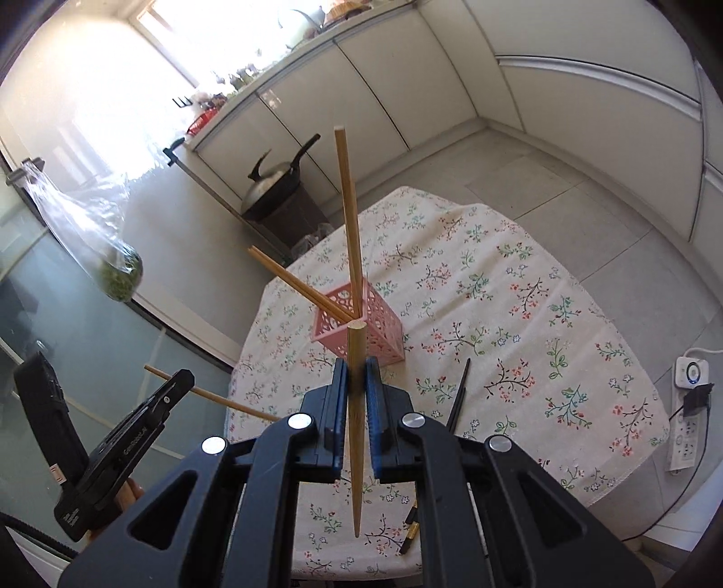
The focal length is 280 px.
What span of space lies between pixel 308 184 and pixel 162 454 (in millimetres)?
1216

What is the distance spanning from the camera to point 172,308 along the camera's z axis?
0.529m

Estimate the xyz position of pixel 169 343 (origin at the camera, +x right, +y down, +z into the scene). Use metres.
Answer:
(-0.401, 0.095, 0.494)

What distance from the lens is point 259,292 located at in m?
1.057

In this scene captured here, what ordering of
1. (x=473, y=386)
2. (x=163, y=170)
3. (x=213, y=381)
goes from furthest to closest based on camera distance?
(x=163, y=170)
(x=213, y=381)
(x=473, y=386)

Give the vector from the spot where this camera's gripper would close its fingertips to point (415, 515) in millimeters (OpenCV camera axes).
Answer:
(59, 185, 89)

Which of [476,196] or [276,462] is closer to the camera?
[276,462]

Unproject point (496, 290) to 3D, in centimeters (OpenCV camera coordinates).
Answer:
(17.9, -1.1, 32.6)

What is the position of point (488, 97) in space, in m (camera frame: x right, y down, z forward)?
(0.544, -0.830, 0.830)

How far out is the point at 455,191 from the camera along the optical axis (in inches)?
37.05

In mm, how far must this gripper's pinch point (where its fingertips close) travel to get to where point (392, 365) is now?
237

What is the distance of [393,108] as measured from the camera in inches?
40.00

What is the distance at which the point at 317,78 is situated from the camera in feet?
2.907

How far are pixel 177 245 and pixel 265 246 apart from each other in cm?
51.2

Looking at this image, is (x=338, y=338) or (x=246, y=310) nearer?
(x=338, y=338)

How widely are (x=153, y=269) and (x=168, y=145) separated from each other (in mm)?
672

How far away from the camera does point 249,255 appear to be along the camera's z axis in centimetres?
109.9

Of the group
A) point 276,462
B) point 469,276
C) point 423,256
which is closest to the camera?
point 276,462

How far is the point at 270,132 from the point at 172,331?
95.5cm

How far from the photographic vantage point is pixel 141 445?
11.1cm

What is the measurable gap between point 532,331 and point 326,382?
0.956 feet

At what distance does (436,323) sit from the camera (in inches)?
13.98

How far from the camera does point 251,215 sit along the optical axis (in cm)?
99.2

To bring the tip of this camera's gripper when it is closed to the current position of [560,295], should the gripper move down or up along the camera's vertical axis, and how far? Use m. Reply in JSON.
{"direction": "up", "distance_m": 0.041}

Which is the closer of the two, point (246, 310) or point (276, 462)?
point (276, 462)

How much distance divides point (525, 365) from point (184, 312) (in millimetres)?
657

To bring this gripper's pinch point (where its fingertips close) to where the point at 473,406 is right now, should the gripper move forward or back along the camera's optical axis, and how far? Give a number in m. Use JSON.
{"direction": "forward", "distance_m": 0.134}
